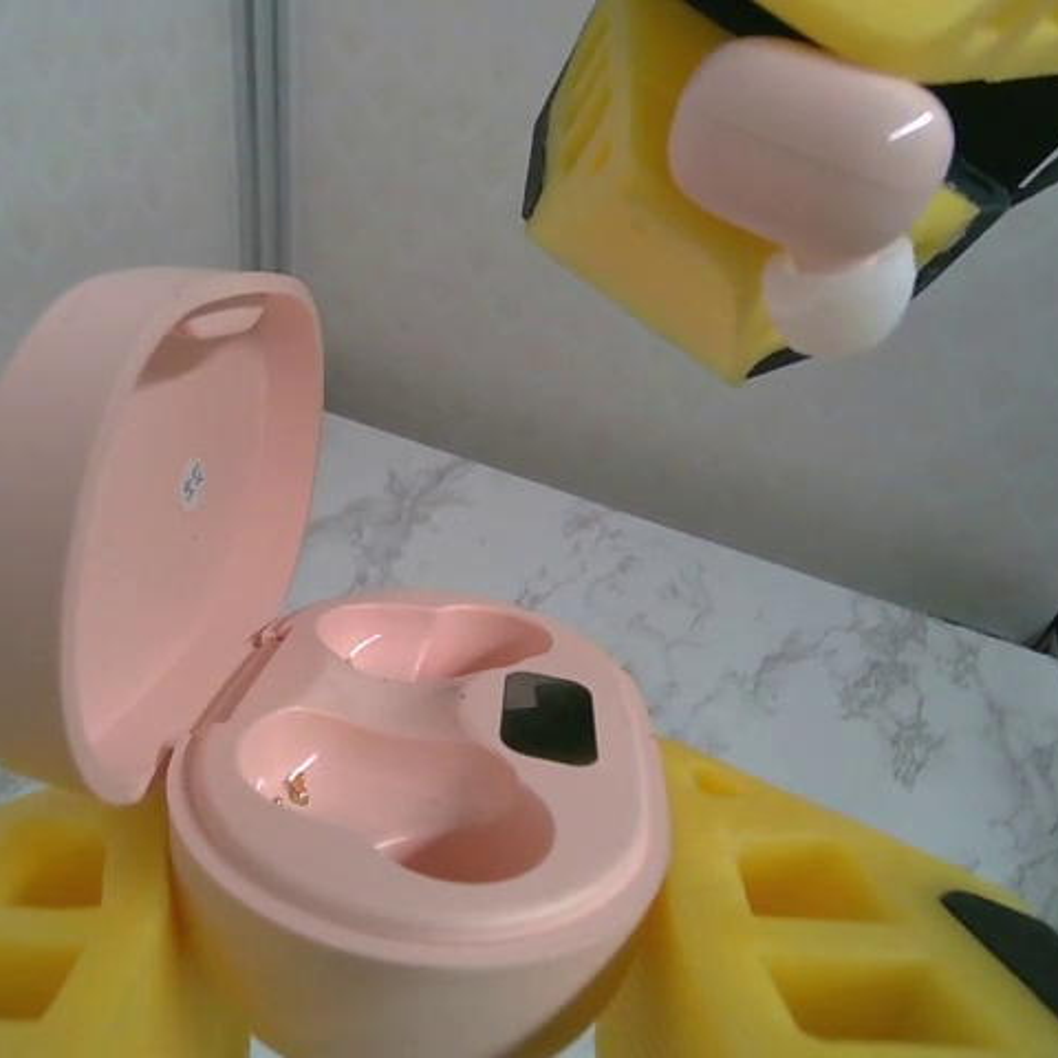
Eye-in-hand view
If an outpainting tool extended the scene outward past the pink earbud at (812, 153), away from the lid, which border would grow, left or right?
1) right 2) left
1
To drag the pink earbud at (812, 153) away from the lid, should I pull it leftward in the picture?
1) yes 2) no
2
